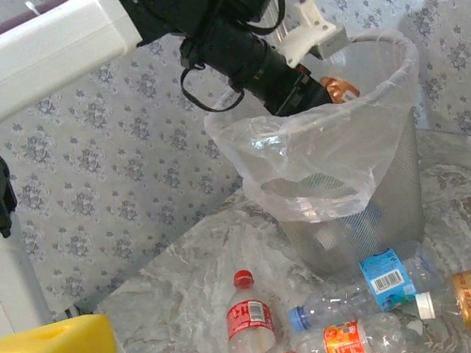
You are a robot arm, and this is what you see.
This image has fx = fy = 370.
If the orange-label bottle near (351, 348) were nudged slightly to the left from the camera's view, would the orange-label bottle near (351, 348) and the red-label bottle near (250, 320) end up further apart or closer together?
Closer together
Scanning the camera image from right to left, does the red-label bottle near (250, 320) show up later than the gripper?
Yes
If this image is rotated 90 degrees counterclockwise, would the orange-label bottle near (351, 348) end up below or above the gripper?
Above
